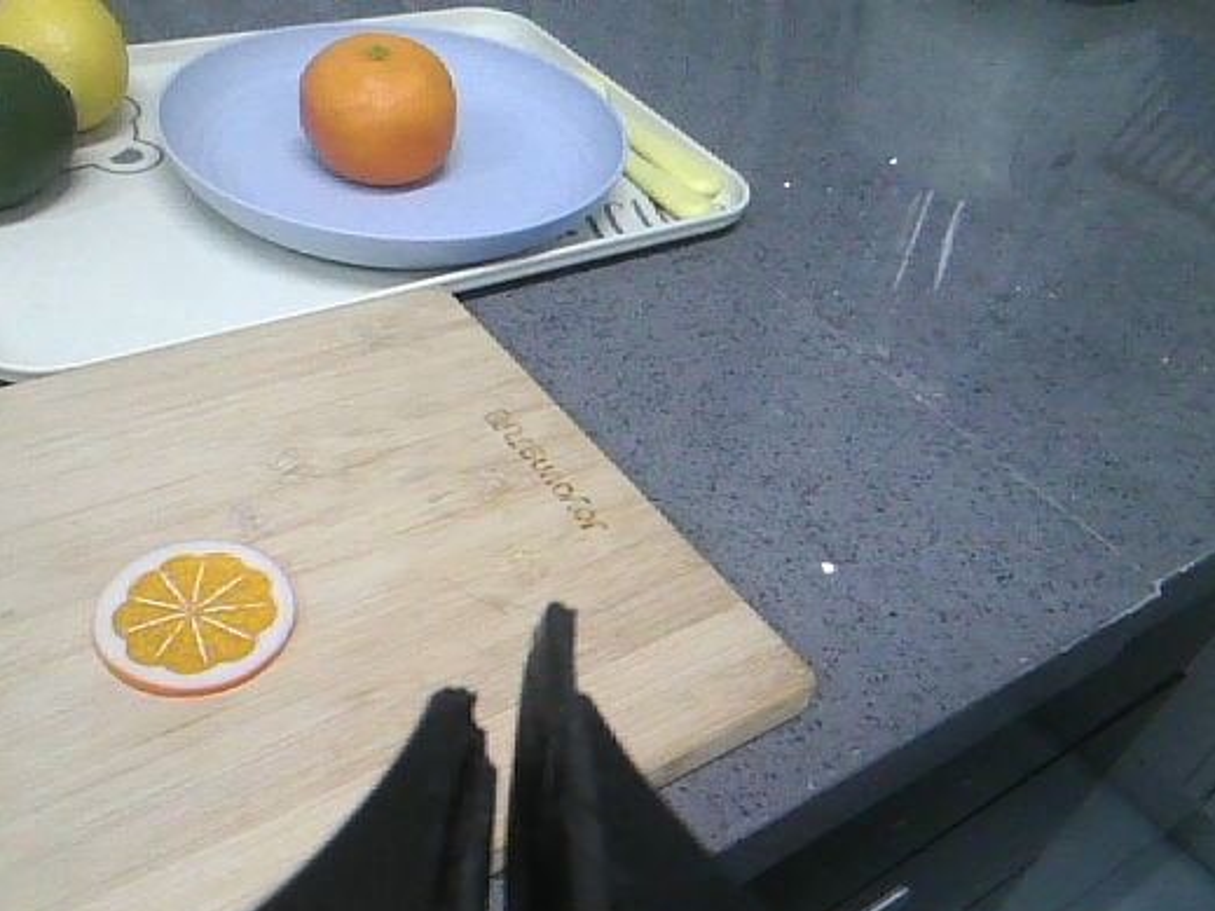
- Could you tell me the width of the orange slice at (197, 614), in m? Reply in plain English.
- Measured across, the orange slice at (197, 614) comes to 0.057m.
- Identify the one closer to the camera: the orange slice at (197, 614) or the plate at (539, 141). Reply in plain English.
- Between the orange slice at (197, 614) and the plate at (539, 141), the one more in the foreground is the orange slice.
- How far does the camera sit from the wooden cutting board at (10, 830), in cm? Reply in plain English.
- The camera sees the wooden cutting board at (10, 830) at a depth of 28.9cm.
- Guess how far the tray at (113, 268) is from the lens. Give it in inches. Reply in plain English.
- The z-distance from the camera to the tray at (113, 268) is 19.3in.
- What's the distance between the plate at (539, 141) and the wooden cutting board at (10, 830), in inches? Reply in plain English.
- In the real scene, the plate at (539, 141) and the wooden cutting board at (10, 830) are separated by 17.1in, point to point.
